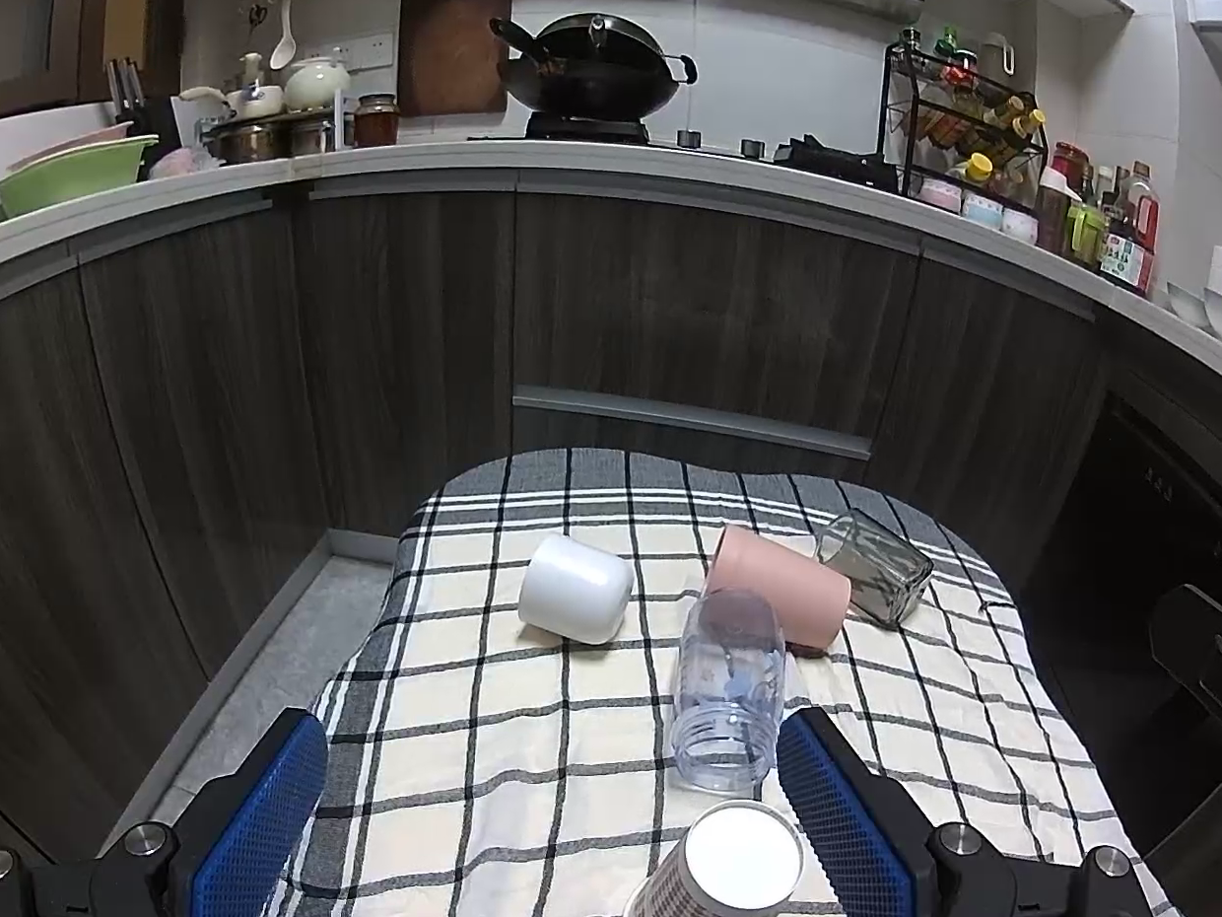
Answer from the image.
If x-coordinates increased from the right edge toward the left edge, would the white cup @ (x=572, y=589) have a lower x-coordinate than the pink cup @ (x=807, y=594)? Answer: no
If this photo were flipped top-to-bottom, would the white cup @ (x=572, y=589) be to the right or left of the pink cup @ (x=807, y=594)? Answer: left
